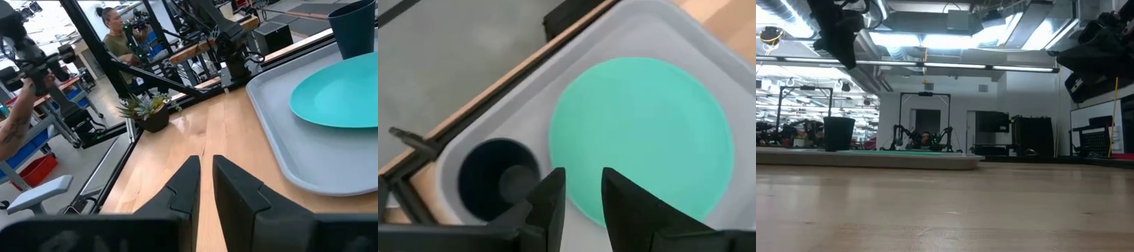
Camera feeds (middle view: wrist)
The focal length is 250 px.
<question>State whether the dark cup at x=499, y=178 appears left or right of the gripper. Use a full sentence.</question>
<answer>In the photo, the dark cup at x=499, y=178 is found to the left of the gripper.</answer>
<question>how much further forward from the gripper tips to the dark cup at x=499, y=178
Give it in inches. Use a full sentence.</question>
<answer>Looking down the gripper's axis, the fingertips are behind the dark cup at x=499, y=178 by 8.0in.</answer>
